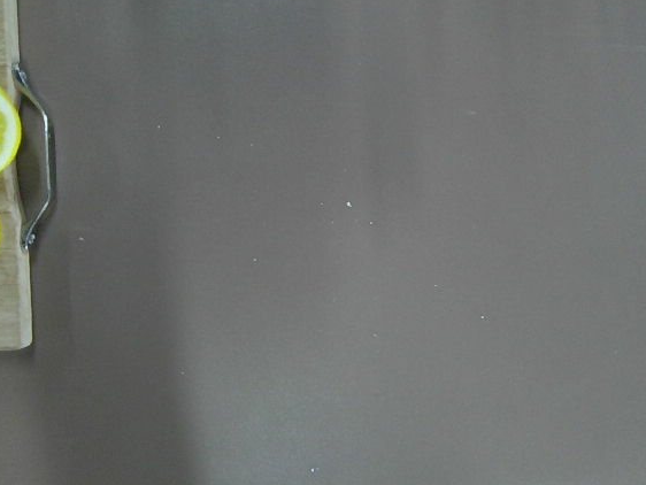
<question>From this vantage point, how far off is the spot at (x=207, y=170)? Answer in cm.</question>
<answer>around 35.2cm</answer>
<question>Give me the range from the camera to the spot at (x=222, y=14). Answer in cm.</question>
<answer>around 35.2cm</answer>
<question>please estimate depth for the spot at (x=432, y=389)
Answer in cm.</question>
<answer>around 36.9cm</answer>
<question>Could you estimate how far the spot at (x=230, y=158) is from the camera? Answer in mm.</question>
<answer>around 354mm</answer>
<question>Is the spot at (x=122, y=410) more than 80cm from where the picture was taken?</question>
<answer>no</answer>
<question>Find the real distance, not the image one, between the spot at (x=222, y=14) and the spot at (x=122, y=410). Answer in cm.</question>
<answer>around 26.9cm</answer>
